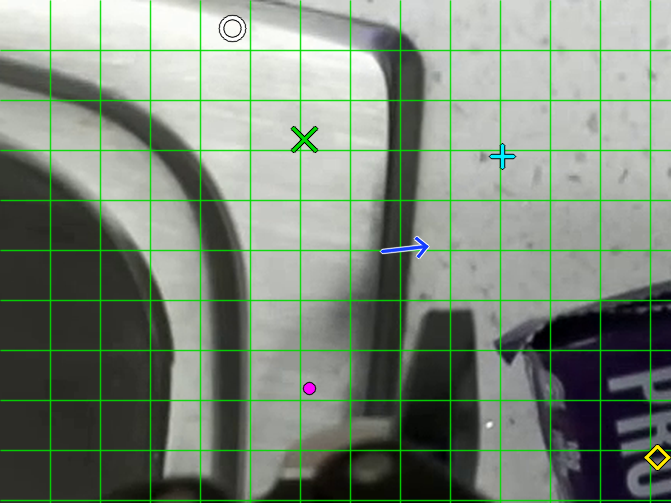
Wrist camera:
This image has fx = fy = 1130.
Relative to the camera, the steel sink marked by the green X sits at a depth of 9.4 in.
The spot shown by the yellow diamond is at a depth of 8.8 in.
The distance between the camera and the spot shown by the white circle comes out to 9.3 in.
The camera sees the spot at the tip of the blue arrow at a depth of 9.5 in.
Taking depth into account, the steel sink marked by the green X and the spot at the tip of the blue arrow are 1.3 in apart.
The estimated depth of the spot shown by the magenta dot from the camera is 9.8 in.
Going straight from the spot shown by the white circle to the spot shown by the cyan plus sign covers 2.4 in.
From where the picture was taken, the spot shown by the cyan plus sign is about 9.2 in away.
